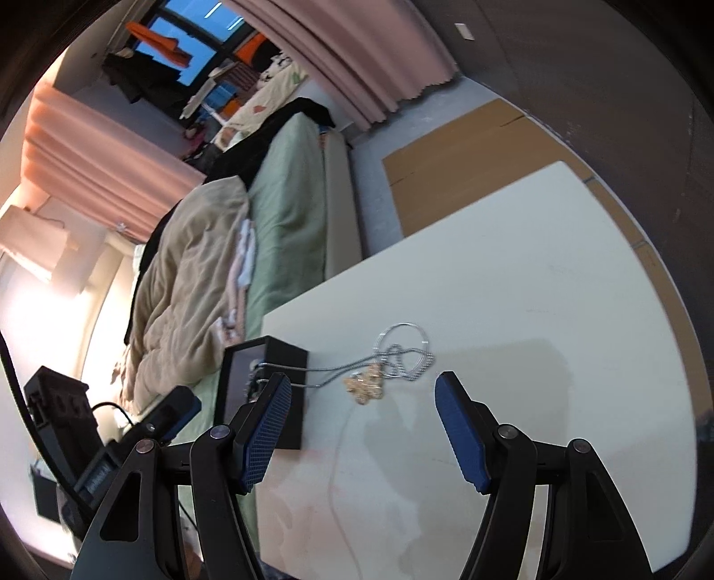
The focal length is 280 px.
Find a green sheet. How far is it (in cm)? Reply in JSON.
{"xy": [288, 206], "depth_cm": 62.6}
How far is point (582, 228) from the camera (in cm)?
16.1
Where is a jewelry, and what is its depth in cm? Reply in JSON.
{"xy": [385, 363], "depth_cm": 24.3}
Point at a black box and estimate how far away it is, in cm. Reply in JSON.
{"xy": [266, 349], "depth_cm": 26.3}
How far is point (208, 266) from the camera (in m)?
0.540
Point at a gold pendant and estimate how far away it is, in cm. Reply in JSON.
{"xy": [365, 385], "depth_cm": 24.5}
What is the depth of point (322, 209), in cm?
75.6
